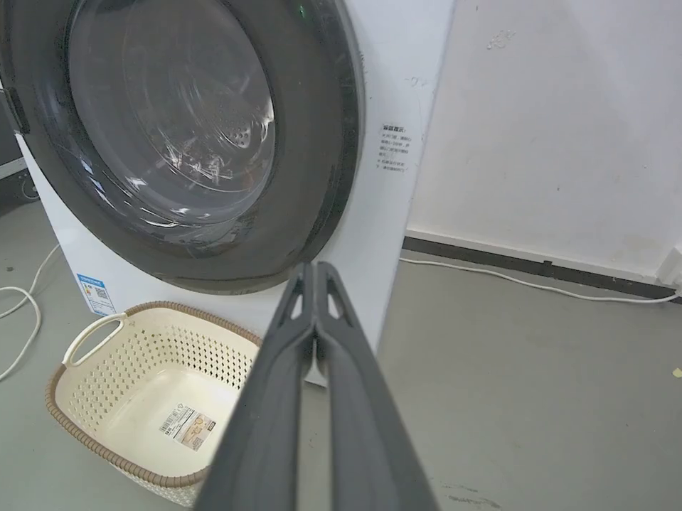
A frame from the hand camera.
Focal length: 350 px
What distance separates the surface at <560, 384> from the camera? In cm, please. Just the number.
72.7
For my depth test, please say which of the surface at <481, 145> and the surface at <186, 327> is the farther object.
surface at <481, 145>
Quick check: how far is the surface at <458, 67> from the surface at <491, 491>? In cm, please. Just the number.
82.7
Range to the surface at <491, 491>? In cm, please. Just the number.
54.9
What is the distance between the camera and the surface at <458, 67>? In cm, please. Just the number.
79.4
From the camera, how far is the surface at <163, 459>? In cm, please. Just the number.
51.9
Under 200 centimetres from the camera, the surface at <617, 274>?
Yes.
